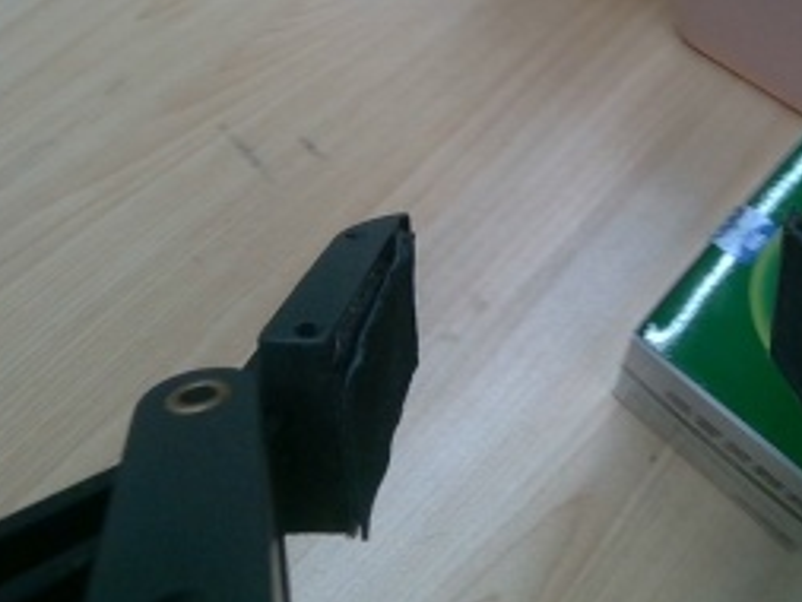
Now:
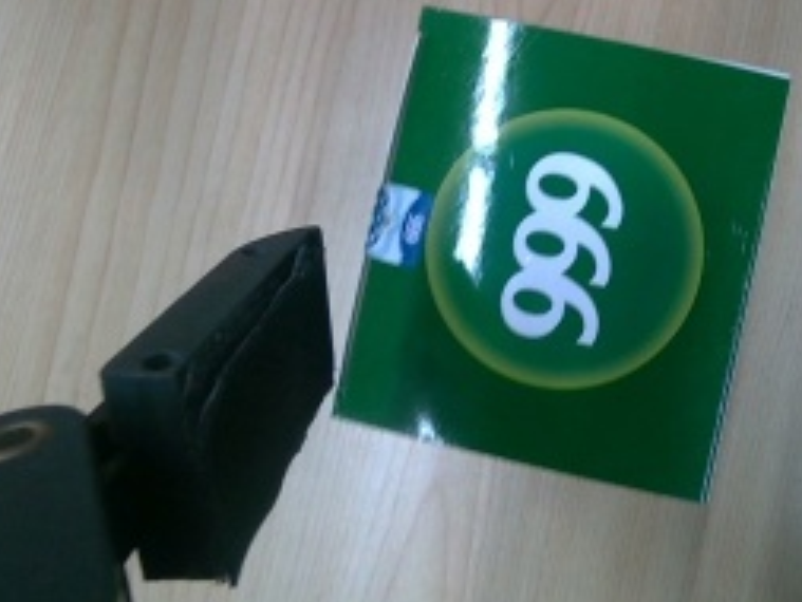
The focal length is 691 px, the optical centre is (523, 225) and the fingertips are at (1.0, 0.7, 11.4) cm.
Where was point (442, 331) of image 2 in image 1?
[741, 305]
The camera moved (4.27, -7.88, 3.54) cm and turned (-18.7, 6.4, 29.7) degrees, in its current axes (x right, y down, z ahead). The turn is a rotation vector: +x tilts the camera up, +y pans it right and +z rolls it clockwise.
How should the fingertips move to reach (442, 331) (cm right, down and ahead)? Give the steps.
In image 1: (741, 305)
Lens distortion: small
Corrected for the turn = (741, 305) rotated by (18.7, -6.4, -29.7) degrees = (621, -14)
Disparity in y = -14 - 331 = -345 px
Pixels from centre = -14 - 225 = -239 px
Depth = (focal length * move down - pixels from centre * move ahead) / disparity = (691 * (-7.88) - (-239) * 3.54) / (-345) = (-5445.08 - (-846.06)) / (-345) = -4599.02 / (-345) = 13.3 cm
Right of the camera = (x - centre x) * depth / focal length = (442 - 523) * 13.3 / 691 = -1.6 cm
Down from the camera = (y - centre y) * depth / focal length = (331 - 225) * 13.3 / 691 = 2.0 cm
From the fingertips = (right, down, depth) - fingertips = (-1.6, 2.0, 13.3) - (1.0, 0.7, 11.4) = (-2.6, 1.3, 1.9) cm
Would closing now pinch that exact spot? no
